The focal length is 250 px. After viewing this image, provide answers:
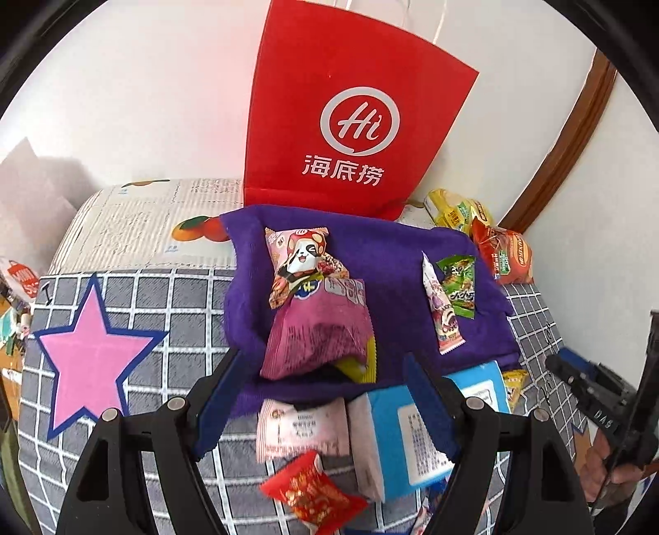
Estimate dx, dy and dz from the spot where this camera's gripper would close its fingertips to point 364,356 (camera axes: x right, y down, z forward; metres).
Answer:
(0.032, 0.023, 0.070)

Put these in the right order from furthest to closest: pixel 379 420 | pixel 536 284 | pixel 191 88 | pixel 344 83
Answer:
pixel 536 284 > pixel 191 88 > pixel 344 83 > pixel 379 420

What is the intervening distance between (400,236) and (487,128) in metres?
0.32

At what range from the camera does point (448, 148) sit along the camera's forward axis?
1.267 feet

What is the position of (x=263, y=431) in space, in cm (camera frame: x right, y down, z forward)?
(-4.7, 11.2, 16.8)

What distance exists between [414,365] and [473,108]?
469mm

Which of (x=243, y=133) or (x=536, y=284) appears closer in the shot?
(x=243, y=133)

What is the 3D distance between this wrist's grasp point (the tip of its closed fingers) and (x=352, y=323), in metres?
0.07

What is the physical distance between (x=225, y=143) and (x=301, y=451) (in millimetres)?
391

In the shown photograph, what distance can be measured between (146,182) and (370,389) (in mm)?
423

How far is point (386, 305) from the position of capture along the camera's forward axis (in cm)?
28.7

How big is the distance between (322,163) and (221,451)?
30.1 cm

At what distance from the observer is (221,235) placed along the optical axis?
0.29 m

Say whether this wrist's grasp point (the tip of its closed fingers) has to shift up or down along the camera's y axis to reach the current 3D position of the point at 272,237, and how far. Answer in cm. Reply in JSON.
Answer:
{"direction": "up", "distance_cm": 8.6}

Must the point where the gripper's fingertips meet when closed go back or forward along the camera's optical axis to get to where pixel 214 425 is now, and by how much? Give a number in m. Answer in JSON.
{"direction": "back", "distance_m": 0.061}

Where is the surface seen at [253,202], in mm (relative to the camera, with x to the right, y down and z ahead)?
(-88, -102, 289)

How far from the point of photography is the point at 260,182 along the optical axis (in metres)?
0.27

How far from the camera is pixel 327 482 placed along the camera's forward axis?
152 mm

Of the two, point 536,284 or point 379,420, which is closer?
point 379,420

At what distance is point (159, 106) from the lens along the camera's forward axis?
8.92 inches

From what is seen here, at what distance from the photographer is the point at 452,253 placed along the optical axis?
357 millimetres

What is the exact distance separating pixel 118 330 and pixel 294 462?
0.20 meters

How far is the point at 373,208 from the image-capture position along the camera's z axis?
1.074 feet

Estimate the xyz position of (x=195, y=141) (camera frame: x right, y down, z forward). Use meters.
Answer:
(-0.191, -0.213, 0.292)

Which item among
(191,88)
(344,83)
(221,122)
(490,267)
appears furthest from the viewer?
(490,267)

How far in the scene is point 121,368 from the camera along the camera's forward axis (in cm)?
16.8

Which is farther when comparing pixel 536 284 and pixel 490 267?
pixel 536 284
